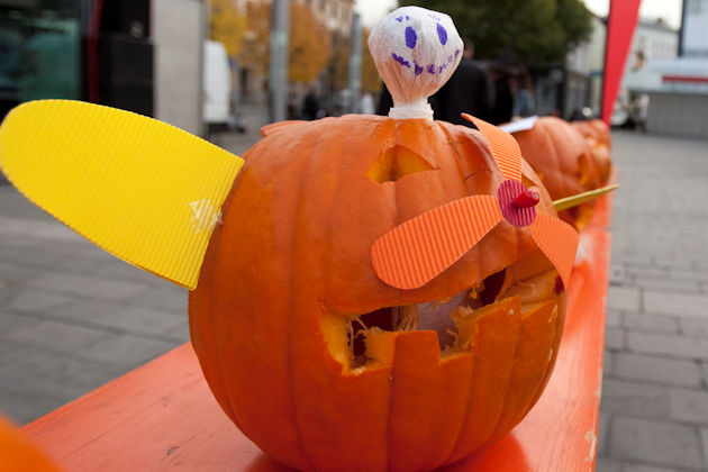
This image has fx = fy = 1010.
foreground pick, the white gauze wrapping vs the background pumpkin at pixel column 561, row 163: The white gauze wrapping.
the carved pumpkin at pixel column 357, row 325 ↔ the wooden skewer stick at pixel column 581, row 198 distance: 237mm.
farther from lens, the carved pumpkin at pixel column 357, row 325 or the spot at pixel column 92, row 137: The carved pumpkin at pixel column 357, row 325.
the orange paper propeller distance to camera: 785mm.
